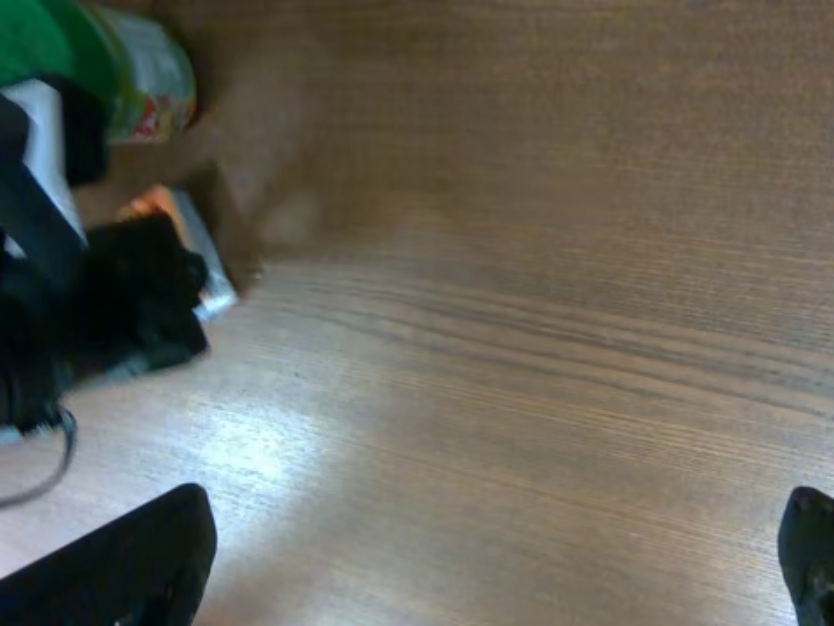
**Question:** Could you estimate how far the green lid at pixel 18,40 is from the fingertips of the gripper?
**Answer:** About 31.0 cm.

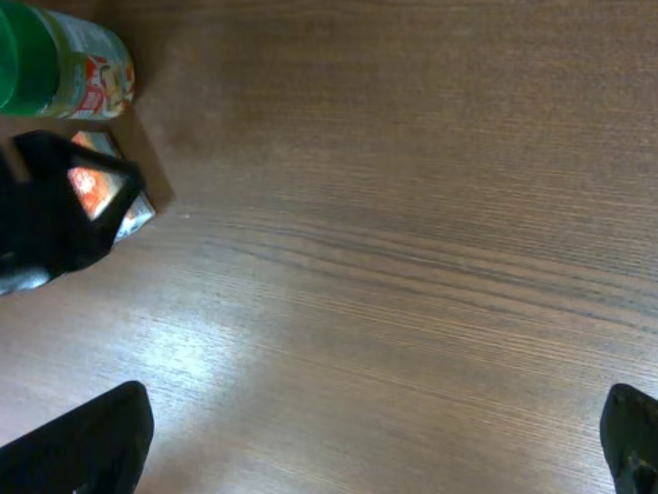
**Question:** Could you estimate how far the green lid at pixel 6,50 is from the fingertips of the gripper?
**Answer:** About 30.0 cm.

